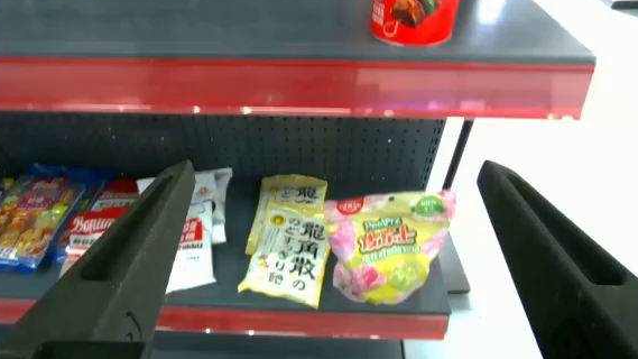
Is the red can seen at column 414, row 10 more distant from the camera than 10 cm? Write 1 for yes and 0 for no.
1
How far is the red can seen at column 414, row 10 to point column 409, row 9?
Looks like 0.3 cm.
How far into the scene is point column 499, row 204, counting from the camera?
It's roughly 11.5 cm from the lens.
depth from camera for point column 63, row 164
Its depth is about 75.9 cm.
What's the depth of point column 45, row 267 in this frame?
It's 62.0 cm away.
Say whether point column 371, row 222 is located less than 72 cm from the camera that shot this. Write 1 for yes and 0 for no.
1
